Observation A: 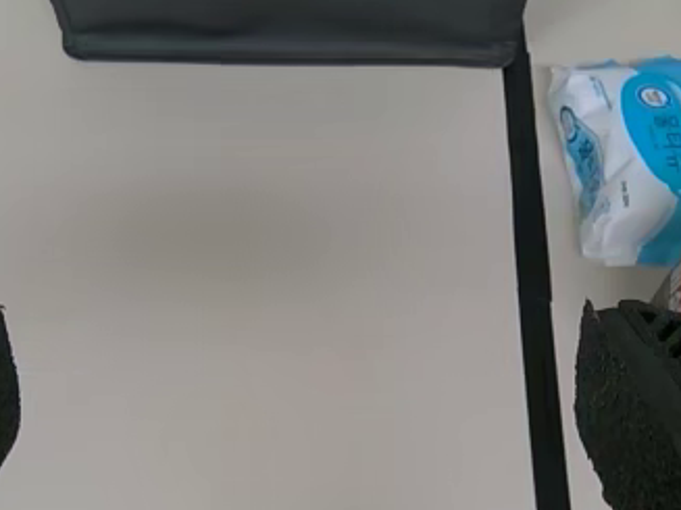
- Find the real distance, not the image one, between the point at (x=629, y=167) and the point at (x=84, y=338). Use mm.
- 318 millimetres
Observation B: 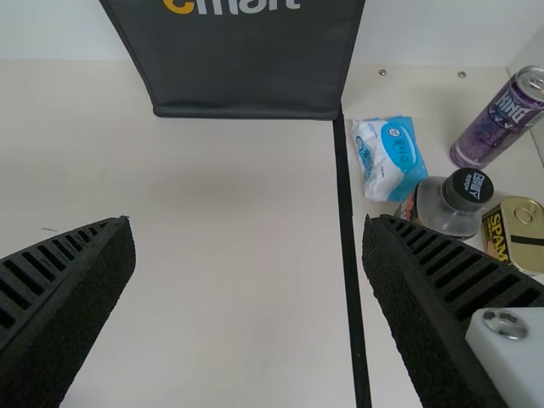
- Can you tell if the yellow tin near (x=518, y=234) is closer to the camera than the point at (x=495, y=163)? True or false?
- true
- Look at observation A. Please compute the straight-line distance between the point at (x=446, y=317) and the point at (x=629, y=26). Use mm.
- 257 millimetres
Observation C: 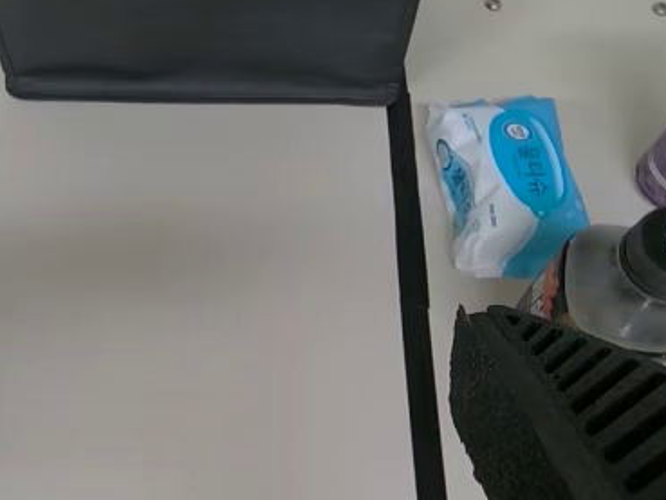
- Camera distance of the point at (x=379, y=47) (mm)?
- 513 millimetres
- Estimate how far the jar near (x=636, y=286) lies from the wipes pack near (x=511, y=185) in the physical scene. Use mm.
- 143 millimetres
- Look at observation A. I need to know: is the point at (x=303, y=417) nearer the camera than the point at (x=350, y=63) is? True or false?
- true
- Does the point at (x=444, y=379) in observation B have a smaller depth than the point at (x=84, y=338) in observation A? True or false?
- true
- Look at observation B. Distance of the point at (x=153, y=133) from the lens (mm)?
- 523 millimetres
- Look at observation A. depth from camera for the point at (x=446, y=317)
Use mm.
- 463 millimetres
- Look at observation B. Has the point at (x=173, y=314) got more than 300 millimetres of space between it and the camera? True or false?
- true
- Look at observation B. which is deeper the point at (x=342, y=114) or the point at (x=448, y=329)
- the point at (x=342, y=114)
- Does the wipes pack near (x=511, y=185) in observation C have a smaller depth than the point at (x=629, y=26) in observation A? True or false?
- true
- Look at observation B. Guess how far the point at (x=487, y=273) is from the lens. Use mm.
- 78 millimetres
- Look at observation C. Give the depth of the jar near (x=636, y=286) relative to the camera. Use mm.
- 341 millimetres
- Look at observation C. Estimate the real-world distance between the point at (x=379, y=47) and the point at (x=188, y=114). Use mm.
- 148 millimetres
